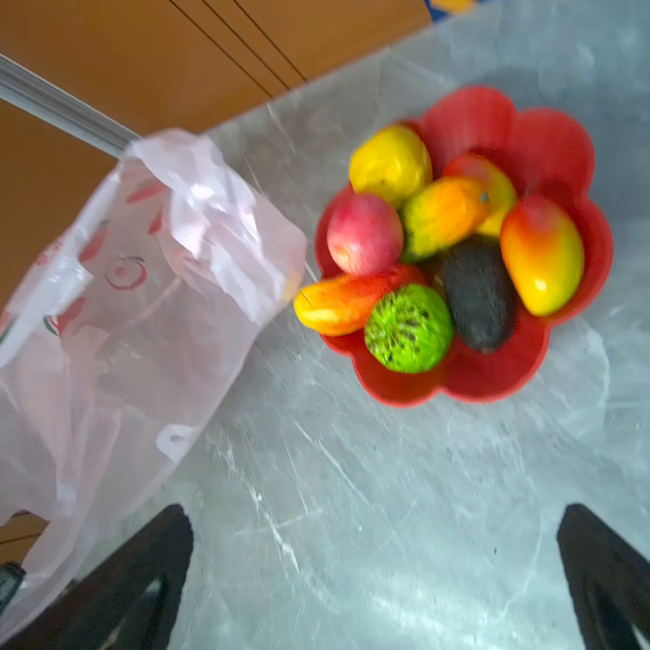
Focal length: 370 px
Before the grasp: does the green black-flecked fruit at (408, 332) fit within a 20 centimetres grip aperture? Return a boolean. true
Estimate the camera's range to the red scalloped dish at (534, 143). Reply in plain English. I'd say 28.8 centimetres.
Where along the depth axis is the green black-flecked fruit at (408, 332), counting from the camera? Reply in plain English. 26.9 centimetres, roughly.
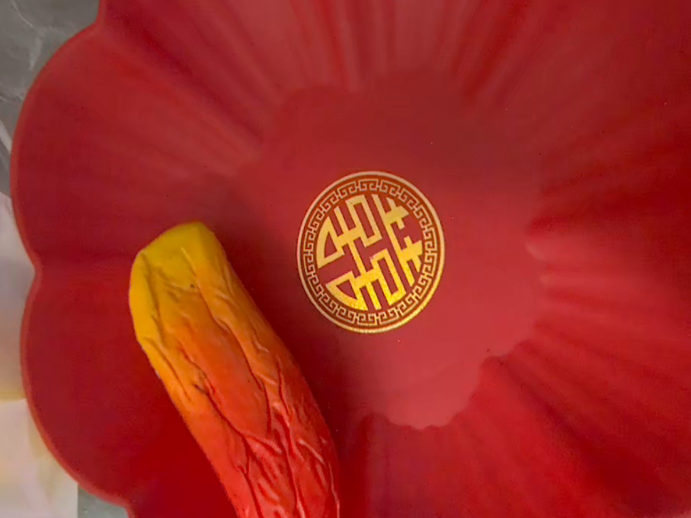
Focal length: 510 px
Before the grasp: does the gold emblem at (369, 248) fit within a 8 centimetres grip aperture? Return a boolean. true
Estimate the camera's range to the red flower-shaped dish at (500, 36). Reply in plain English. I'd say 17.6 centimetres.
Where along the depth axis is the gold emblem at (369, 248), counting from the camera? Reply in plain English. 20.5 centimetres, roughly.
